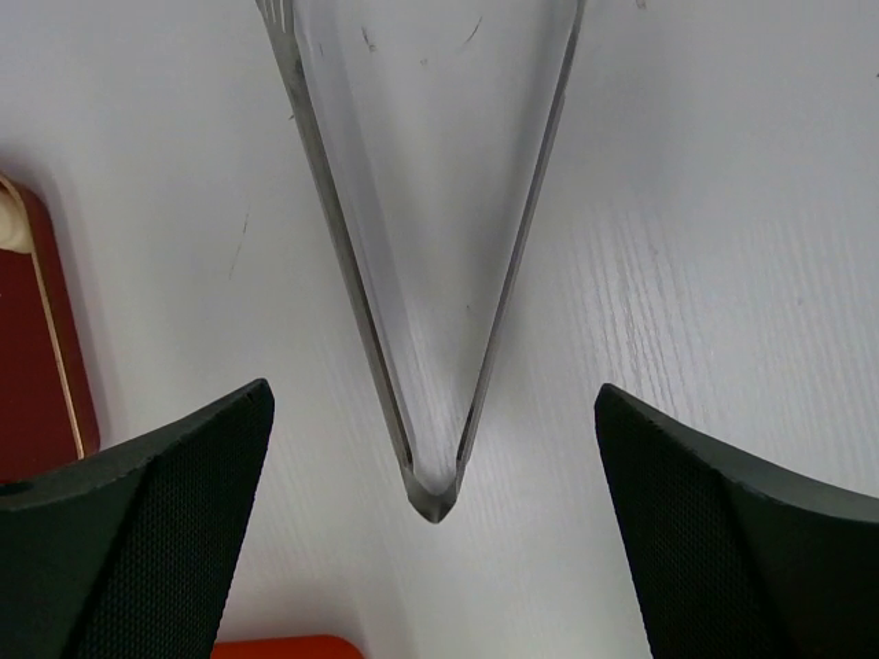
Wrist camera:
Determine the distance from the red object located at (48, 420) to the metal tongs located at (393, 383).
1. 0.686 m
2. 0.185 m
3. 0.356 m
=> 2.
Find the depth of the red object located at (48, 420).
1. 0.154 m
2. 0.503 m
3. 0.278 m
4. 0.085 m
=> 3.
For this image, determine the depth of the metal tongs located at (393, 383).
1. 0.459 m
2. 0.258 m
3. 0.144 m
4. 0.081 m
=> 2.
